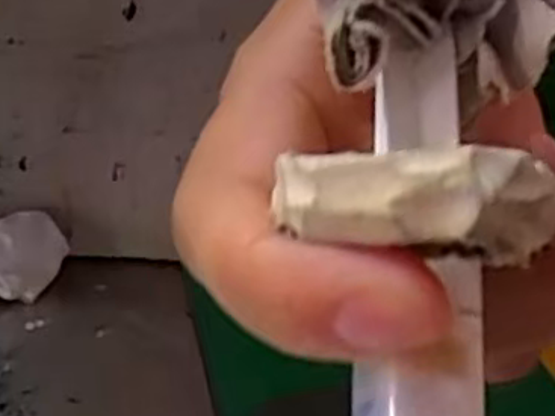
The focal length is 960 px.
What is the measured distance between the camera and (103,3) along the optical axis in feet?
1.309

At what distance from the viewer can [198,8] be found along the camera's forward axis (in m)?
0.413

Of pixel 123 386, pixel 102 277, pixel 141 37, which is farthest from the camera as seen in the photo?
pixel 102 277

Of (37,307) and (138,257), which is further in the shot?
(138,257)

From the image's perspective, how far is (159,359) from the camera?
394 mm

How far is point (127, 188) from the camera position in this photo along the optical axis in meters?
0.449

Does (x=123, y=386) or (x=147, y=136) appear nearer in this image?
(x=123, y=386)

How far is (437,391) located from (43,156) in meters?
0.337

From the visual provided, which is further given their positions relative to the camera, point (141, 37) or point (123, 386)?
point (141, 37)

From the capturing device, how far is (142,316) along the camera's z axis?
427 millimetres

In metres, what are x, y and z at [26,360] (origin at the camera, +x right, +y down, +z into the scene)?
(-0.102, 0.062, 0.381)

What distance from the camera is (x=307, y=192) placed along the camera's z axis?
115mm

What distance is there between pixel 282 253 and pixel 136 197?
34.1 centimetres

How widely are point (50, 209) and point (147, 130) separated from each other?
6.2 cm

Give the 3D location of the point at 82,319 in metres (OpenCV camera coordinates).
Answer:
(-0.086, 0.050, 0.417)

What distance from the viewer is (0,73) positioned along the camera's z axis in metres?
0.407

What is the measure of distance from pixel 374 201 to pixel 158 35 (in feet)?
1.047

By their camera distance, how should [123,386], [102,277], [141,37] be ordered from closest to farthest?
1. [123,386]
2. [141,37]
3. [102,277]

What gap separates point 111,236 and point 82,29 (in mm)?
108

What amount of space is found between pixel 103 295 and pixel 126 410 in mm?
92

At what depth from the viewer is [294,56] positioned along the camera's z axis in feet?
0.555

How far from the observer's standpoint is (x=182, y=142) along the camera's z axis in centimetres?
44.1

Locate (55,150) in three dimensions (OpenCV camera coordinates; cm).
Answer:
(-10.2, -2.6, 43.1)
